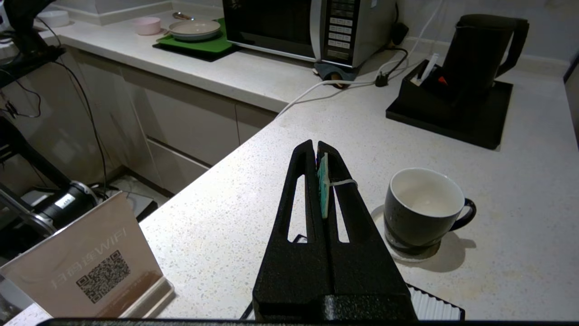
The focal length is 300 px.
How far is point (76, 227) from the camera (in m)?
0.249
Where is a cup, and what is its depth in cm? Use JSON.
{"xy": [425, 204], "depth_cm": 41.4}
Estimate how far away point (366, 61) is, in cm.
98.0
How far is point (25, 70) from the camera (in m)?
1.056
